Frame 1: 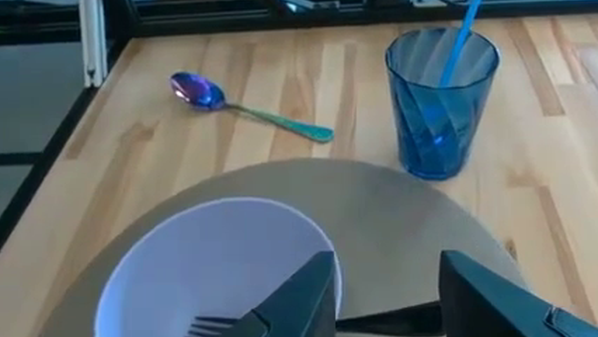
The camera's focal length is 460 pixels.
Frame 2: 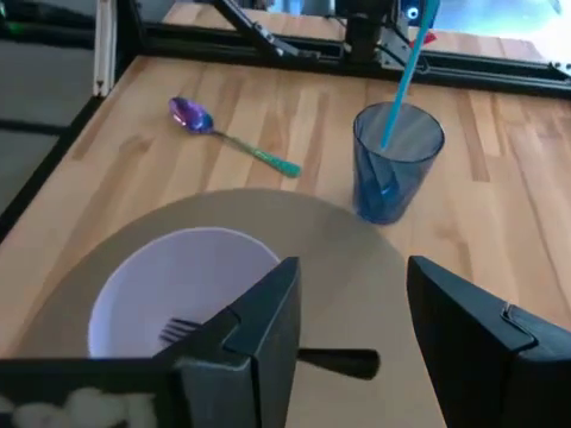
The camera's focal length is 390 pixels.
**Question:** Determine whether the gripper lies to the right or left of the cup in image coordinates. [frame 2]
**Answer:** left

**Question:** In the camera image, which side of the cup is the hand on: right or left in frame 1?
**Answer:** left

